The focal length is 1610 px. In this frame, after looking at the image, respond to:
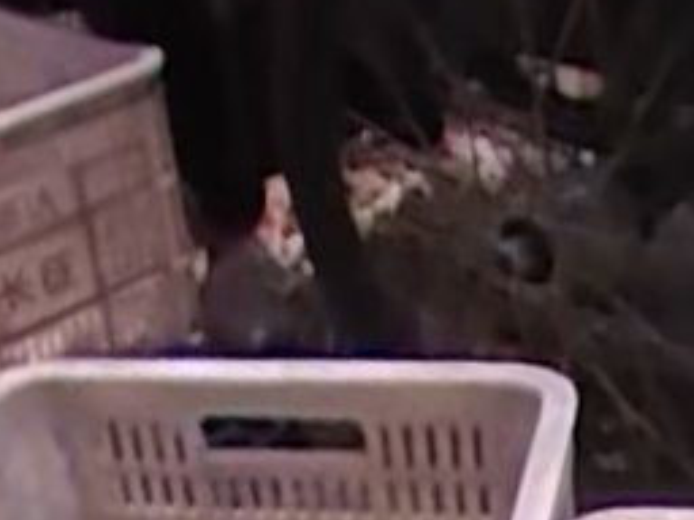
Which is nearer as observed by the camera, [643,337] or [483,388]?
[483,388]

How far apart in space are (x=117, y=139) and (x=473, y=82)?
0.444 metres

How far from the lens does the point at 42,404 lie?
1015 mm

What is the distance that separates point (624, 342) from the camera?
1.153 meters

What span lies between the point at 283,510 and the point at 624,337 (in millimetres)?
295

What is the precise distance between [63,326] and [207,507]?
1.780 ft

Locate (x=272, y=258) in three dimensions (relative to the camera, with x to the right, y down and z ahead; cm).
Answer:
(-8.2, -0.1, 178.0)

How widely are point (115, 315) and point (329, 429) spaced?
62.1 centimetres

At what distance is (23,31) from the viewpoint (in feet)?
5.510

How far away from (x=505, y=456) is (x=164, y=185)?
73.3cm

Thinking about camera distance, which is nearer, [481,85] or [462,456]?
[462,456]

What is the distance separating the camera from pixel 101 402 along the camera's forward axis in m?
1.006

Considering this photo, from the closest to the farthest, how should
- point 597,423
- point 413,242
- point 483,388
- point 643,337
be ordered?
point 483,388 → point 643,337 → point 597,423 → point 413,242

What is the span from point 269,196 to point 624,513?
99.1cm

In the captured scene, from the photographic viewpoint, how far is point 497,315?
5.241ft

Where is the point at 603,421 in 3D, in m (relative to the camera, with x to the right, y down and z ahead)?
(0.233, 0.147, 1.457)

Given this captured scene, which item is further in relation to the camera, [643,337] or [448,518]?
[643,337]

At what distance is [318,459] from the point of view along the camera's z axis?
99.7cm

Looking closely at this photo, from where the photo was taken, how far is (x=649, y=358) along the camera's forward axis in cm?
115.0

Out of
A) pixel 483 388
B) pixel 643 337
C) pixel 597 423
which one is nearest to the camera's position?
pixel 483 388

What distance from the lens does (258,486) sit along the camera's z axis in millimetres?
1009

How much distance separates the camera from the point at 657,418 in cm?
119.8

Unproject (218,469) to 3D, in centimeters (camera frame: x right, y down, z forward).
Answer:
(-8.1, 13.2, 100.9)
